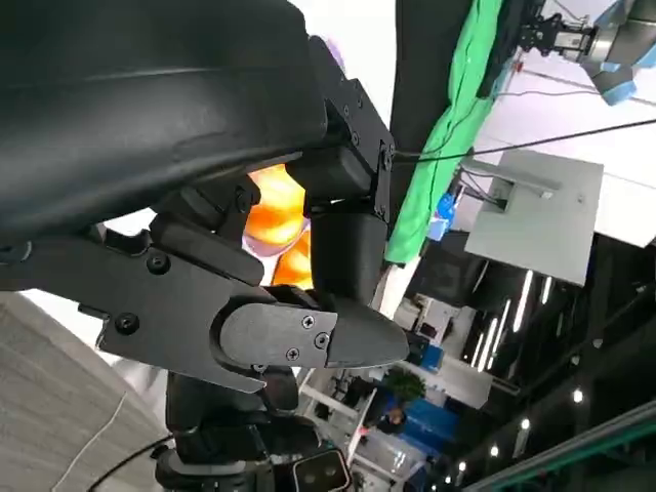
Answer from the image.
distance from camera to the spot at pixel (x=446, y=313)?
[1] 49.7 ft [2] 17.8 ft [3] 82.8 ft [4] 29.8 ft
2
distance from camera to the orange bread located at (x=275, y=210)?
[1] 0.5 ft [2] 2.3 ft [3] 1.1 ft
3
distance from camera to the spot at pixel (x=583, y=306)?
[1] 13.4 ft [2] 8.5 ft
1
distance from camera to the spot at pixel (x=500, y=344)?
[1] 26.0 ft [2] 16.6 ft [3] 10.7 ft [4] 40.5 ft
2
distance from camera to the spot at pixel (x=279, y=174)?
[1] 1.6 ft [2] 0.7 ft [3] 2.4 ft [4] 1.1 ft
4
